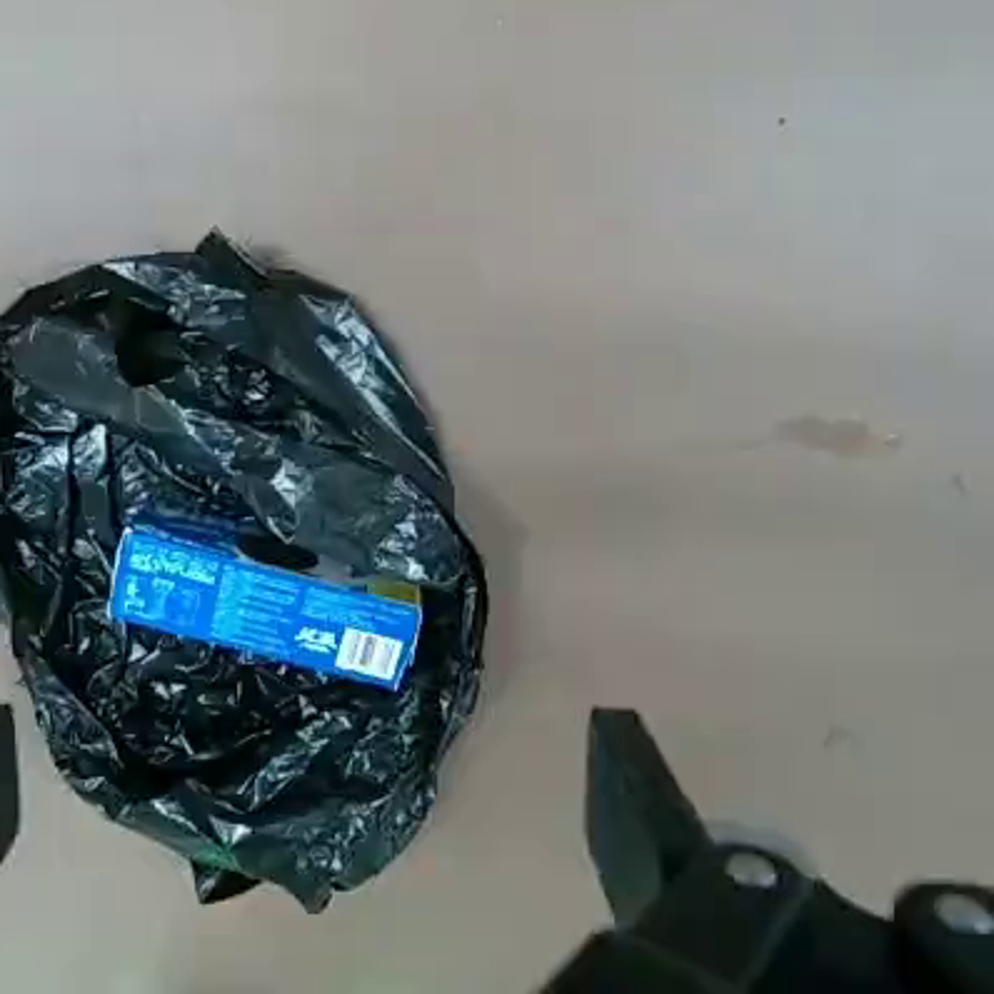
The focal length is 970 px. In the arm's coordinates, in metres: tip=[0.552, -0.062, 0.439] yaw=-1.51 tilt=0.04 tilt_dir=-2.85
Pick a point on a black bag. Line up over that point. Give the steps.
Black bag: at (208, 383)
Going straight down, the gripper lands at: (348, 386)
Error right in the picture ≈ -0.073 m
Error up in the picture ≈ 0.005 m
Picture right, in the arm's axes = (cos(yaw), sin(yaw)) = (cos(-1.51), sin(-1.51)) = (0.061, -0.998)
Picture up, in the arm's axes = (-sin(yaw), cos(yaw)) = (0.998, 0.061)
Move = error right × picture right + error up × picture up = -0.073 × (0.061, -0.998) + 0.005 × (0.998, 0.061) = (0.001, 0.073) m
New position = tip + move = (0.552, -0.062) + (0.001, 0.073) = (0.553, 0.011) m
Distance to move = √(0.001² + 0.073²) = 0.073 m
Lined up before moving (within 0.02 m)? 0.073 ≥ 0.02, so no
